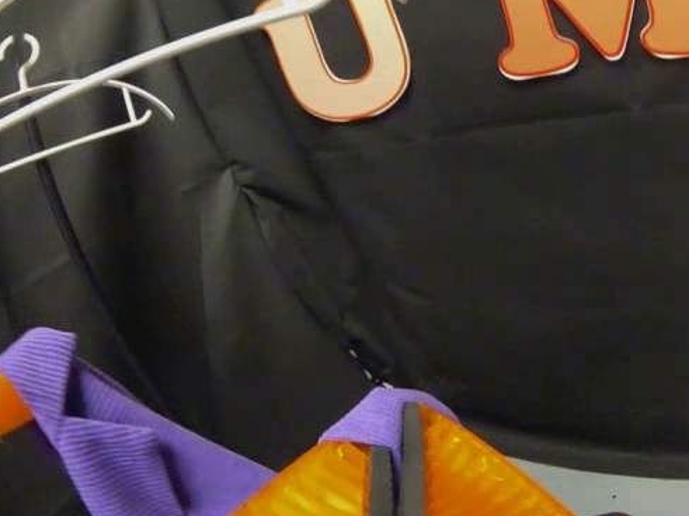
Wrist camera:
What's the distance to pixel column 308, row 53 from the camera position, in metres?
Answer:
0.773m
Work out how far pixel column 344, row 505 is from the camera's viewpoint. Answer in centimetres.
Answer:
8.9cm
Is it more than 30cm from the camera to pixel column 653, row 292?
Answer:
Yes
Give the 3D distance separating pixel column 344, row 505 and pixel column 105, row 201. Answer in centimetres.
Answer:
96.0cm
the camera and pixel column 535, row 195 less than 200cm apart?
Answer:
Yes
